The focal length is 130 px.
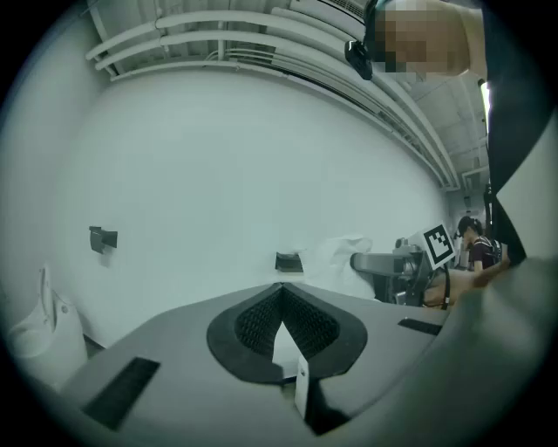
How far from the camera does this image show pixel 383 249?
959 millimetres

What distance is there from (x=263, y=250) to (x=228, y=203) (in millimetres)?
314

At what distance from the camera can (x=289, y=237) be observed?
0.753 meters

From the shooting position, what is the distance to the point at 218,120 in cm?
69.2

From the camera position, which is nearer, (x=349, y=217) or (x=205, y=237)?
(x=205, y=237)

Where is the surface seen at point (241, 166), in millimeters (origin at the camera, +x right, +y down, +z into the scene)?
(-206, -318, 710)

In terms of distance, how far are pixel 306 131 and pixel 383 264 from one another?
1016 millimetres

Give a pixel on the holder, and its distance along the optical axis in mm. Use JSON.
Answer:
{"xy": [288, 261], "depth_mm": 732}

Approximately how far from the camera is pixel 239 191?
0.697 metres

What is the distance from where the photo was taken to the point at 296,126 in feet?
2.738

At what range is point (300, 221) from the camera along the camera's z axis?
778mm

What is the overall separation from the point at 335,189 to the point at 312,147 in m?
0.338

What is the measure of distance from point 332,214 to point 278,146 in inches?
22.43

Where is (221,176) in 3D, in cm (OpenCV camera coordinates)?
(-30.9, -24.9, 67.7)

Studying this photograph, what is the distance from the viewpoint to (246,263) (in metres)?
0.679

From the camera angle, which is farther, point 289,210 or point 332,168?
point 332,168

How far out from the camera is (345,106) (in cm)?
100.1

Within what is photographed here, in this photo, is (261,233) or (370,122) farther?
(370,122)
